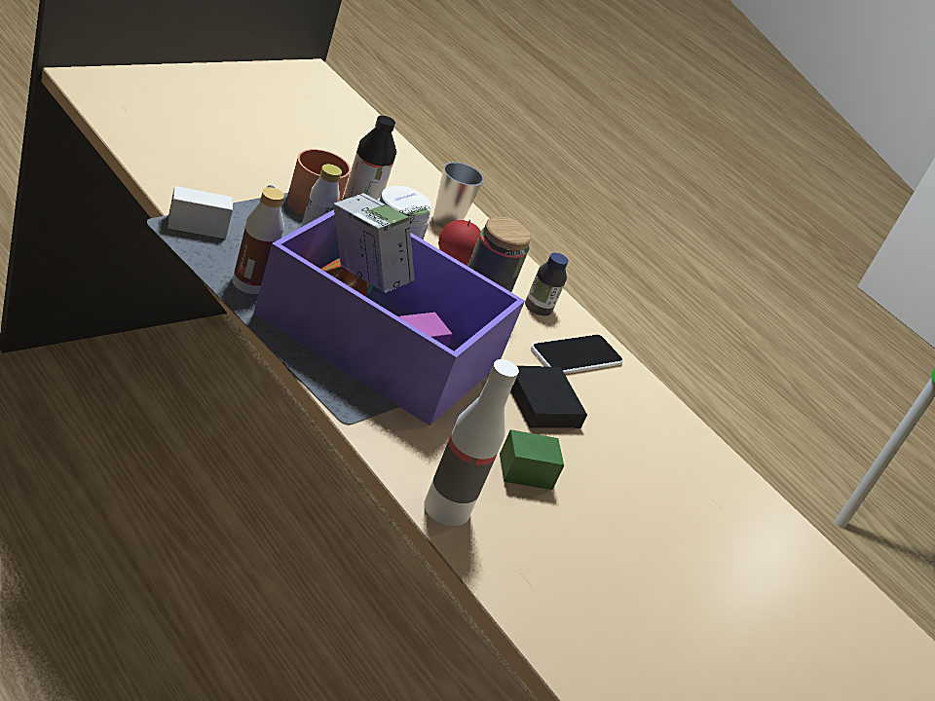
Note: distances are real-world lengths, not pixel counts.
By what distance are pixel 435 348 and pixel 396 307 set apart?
262 mm

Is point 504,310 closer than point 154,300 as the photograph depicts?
Yes

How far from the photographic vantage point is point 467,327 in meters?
1.832

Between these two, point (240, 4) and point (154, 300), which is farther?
point (154, 300)

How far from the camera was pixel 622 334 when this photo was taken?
321.5 cm

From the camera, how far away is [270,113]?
2.233 meters

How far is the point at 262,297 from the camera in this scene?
1739mm

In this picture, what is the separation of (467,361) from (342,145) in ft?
2.281

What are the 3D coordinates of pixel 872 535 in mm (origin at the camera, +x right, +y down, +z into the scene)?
(920, 422, 2869)

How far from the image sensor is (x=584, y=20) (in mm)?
4935

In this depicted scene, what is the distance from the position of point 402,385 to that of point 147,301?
1101mm

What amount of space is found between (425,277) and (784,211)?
8.363 feet

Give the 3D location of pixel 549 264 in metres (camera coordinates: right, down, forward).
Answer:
(0.127, -0.133, 1.949)

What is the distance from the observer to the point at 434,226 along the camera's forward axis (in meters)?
2.102

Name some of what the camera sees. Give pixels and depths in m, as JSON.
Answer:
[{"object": "bottle", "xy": [471, 450], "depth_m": 1.477}, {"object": "block", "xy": [200, 212], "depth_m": 1.846}]

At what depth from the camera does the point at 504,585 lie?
4.913ft

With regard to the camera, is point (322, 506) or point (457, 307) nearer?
point (457, 307)

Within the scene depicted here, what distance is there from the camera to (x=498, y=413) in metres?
1.463
